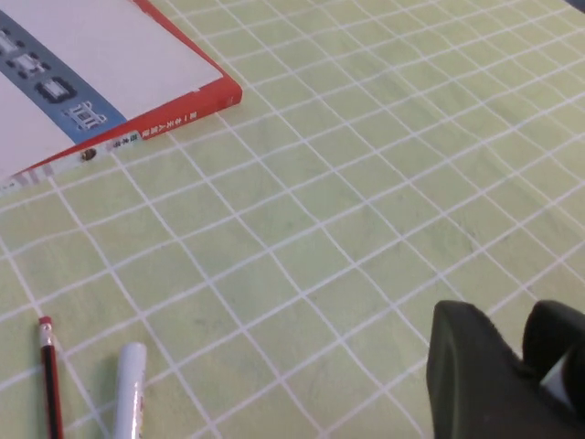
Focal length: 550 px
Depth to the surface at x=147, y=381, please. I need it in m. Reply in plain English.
The surface at x=147, y=381 has a depth from the camera of 0.309 metres.

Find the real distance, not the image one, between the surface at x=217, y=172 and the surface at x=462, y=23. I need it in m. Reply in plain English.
Measured in 3D, the distance from the surface at x=217, y=172 to the surface at x=462, y=23 is 0.376 metres.

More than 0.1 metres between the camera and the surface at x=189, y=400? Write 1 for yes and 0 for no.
1

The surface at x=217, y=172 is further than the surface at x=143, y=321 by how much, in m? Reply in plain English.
Depth-wise, the surface at x=217, y=172 exceeds the surface at x=143, y=321 by 0.087 metres.

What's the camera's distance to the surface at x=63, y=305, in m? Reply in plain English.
Seen from the camera, the surface at x=63, y=305 lies at a depth of 0.330 metres.

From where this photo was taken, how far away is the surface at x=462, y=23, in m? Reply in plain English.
The distance between the lens and the surface at x=462, y=23 is 0.629 metres.

